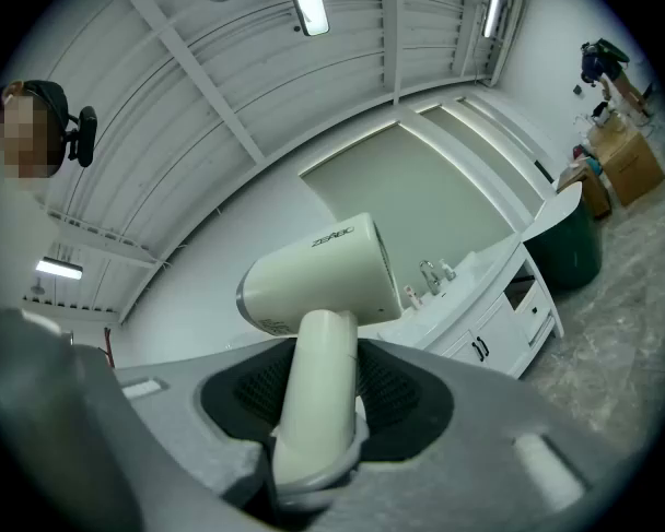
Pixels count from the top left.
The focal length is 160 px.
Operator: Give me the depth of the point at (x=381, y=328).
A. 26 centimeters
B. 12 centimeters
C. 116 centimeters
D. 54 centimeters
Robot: C
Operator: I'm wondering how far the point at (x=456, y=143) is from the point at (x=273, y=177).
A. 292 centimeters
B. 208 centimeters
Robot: B
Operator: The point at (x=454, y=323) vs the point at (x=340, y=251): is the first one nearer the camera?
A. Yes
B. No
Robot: B
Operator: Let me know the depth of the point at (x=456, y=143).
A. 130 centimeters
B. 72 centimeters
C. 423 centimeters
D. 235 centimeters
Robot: A
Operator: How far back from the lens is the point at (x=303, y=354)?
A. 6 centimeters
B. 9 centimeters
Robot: B
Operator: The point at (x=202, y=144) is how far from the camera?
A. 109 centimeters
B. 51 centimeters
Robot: A
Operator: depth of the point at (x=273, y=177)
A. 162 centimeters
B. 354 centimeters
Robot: A
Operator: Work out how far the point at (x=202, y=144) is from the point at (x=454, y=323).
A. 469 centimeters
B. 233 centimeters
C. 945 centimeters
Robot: B
